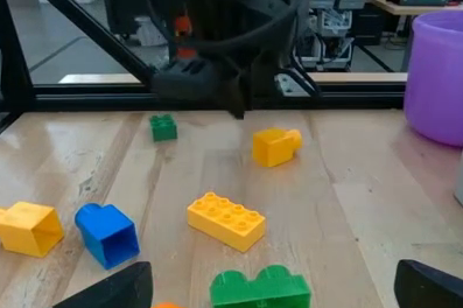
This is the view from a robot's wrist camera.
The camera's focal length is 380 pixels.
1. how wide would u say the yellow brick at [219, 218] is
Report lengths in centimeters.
roughly 3.3 centimeters
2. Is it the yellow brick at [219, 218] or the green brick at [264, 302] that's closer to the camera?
the green brick
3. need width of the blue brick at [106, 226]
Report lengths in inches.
roughly 1.7 inches
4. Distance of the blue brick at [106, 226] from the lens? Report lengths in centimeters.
roughly 29.3 centimeters
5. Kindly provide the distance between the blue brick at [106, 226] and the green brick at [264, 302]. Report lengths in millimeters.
roughly 138 millimeters
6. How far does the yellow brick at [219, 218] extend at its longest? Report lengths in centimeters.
roughly 6.7 centimeters
